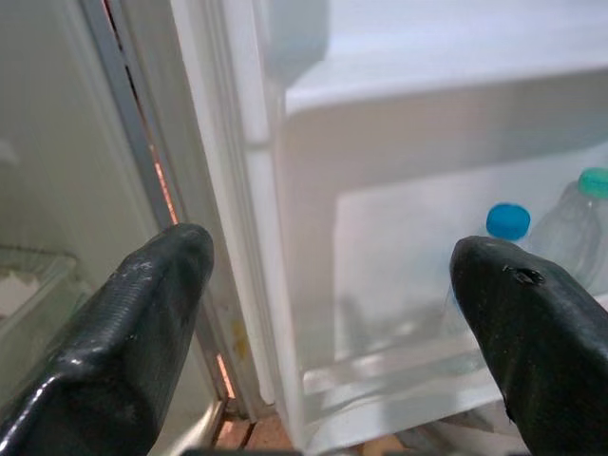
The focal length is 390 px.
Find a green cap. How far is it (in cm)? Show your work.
Position in the image: (594, 178)
Edge pixels: (592, 168), (592, 196)
Size in pixels = 196 - 168 = 28 px
Real size ≈ 2.5 cm
Distance = focal length · real size / size in pixels = 390 · 2.5 / 28 = 34.8 cm
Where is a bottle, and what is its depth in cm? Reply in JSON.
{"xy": [568, 235], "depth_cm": 35.8}
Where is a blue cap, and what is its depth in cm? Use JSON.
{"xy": [507, 222], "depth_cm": 29.6}
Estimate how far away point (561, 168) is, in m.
0.32
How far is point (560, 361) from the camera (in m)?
0.06
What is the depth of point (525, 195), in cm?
33.1
